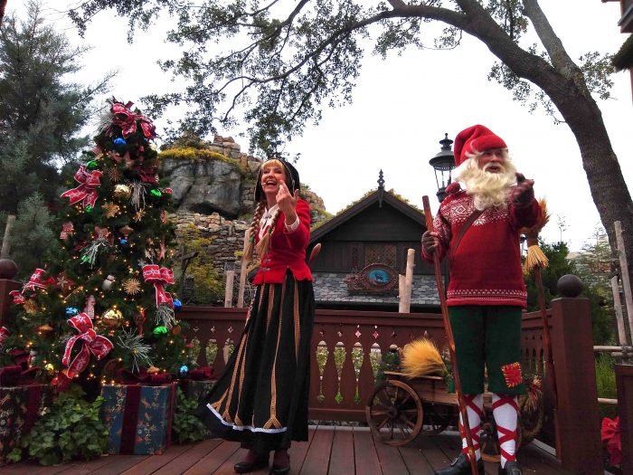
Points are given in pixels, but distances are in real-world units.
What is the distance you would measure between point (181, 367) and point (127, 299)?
620 mm

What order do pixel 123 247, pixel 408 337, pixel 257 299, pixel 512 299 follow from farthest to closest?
pixel 408 337
pixel 123 247
pixel 257 299
pixel 512 299

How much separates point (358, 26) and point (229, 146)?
73.0 feet

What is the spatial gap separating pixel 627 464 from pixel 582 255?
70.3 feet

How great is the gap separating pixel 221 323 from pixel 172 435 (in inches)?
47.1

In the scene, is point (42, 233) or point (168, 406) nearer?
point (168, 406)

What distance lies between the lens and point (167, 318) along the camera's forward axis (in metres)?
3.41

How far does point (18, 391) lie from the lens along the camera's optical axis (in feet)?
8.80

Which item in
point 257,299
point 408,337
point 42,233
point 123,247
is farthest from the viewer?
point 42,233

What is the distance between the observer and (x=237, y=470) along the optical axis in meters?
2.56

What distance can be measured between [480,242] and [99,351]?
8.09 feet

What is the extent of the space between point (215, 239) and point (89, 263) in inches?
681

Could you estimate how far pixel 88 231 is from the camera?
3.38 meters

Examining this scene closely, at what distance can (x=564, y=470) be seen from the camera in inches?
111

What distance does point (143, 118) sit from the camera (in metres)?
3.72

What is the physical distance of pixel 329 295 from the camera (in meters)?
13.8

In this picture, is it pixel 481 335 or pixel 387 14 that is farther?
pixel 387 14

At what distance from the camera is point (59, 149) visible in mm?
9672

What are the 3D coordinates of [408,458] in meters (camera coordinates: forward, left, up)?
(3.08, -0.61, -1.45)

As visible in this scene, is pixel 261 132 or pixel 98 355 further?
pixel 261 132

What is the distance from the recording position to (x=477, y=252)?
2475mm

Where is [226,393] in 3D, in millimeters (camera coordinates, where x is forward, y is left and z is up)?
(2736, 527, -912)

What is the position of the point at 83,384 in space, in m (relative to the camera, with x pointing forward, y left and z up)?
(3.17, 1.58, -1.00)
